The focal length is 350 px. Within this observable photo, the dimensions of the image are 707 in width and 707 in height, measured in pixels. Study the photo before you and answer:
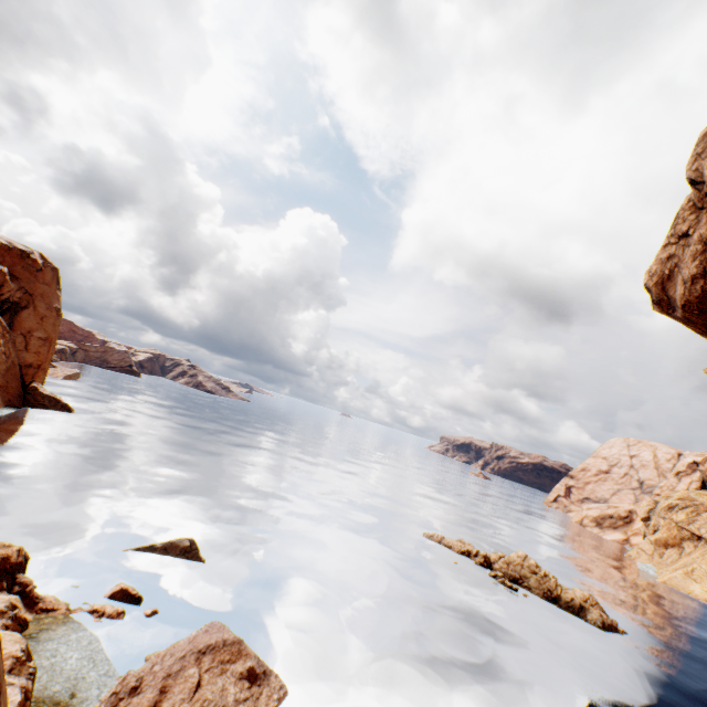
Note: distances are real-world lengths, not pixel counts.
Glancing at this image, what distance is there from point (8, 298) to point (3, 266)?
4136mm

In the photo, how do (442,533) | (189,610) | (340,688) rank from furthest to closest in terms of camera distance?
(442,533) > (189,610) > (340,688)

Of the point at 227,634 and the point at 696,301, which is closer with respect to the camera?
the point at 227,634

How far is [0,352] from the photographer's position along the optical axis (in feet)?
131

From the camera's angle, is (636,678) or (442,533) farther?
(442,533)

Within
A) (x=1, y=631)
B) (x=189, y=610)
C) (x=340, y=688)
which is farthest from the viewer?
(x=189, y=610)

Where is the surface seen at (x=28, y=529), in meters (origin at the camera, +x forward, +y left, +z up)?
(18.70, 17.21, -9.32)

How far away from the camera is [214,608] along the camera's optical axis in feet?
55.7

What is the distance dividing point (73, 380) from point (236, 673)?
8033 centimetres

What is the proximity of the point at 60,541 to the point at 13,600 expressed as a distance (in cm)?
720

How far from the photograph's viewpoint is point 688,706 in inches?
826

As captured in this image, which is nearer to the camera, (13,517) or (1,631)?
(1,631)

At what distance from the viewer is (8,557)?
525 inches

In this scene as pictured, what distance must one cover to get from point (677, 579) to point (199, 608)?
219ft

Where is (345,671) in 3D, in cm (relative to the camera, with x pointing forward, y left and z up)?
(1550, 36, -1393)

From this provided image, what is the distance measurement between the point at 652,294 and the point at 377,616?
85.0 ft

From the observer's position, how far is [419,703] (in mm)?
14938

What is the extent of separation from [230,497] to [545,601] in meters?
29.1

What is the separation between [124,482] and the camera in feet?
93.9

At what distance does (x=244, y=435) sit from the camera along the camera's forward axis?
68.1 m

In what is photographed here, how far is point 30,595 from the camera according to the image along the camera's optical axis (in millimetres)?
13453

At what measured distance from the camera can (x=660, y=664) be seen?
2530 centimetres

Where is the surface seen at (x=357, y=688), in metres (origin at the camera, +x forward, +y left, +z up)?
(14.70, -0.16, -13.94)
